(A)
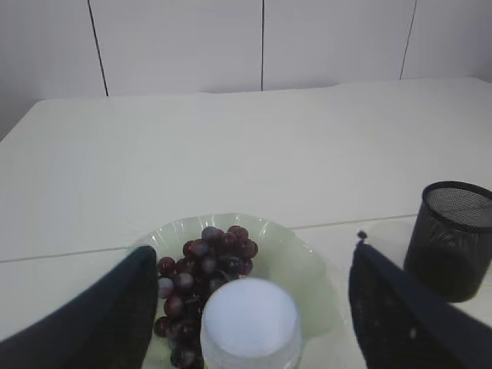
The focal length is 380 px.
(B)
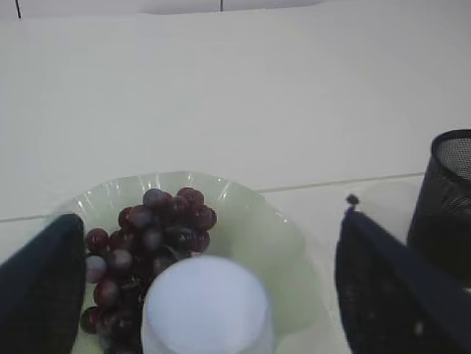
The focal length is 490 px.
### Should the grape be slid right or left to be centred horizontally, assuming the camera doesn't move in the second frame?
right

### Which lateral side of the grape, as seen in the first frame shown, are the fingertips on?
right

